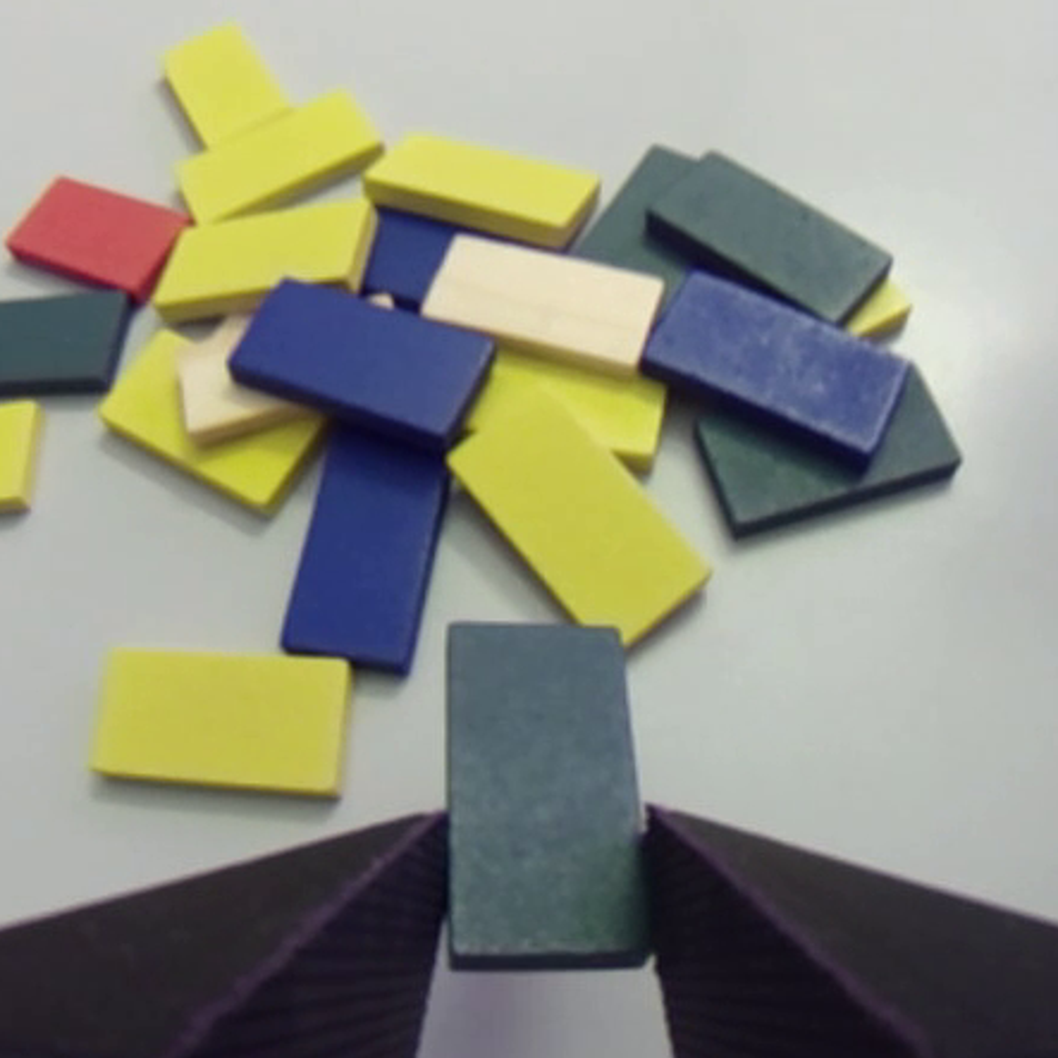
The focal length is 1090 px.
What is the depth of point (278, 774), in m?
0.160
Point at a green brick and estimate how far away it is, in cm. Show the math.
Location: (545, 794)
Edges: (448, 797), (639, 795)
Apparent size = √((639 − 448)² + (797 − 795)²) = 191 px
Actual size ≈ 2.3 cm
Distance from the camera = focal length × actual size / apparent size = 1090 × 2.3 / 191 = 13.1 cm
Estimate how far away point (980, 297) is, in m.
0.193
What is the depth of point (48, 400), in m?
0.198
